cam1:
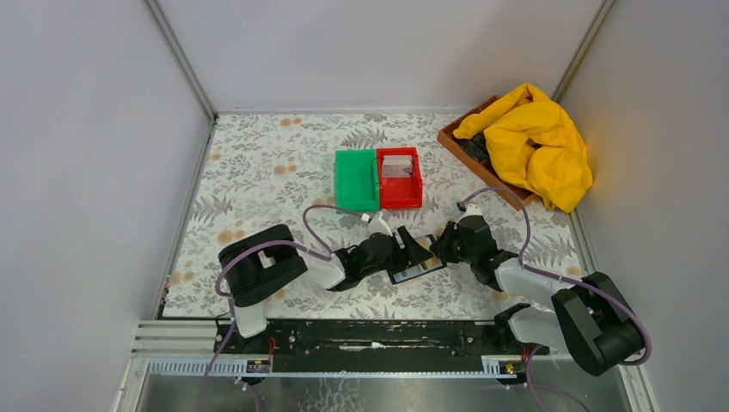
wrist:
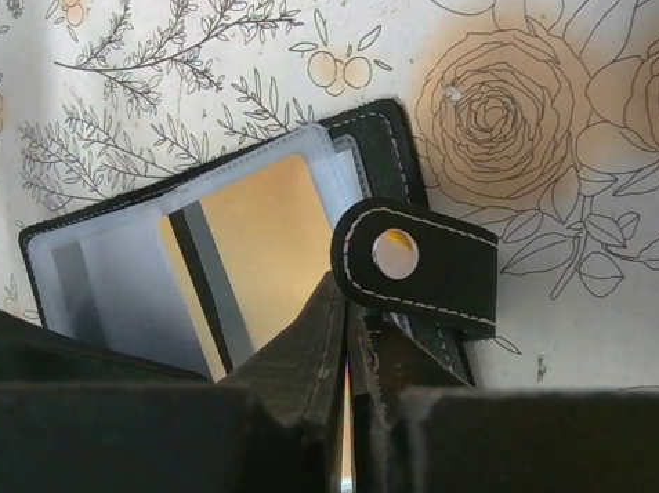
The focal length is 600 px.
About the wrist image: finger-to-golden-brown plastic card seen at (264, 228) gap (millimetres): 30
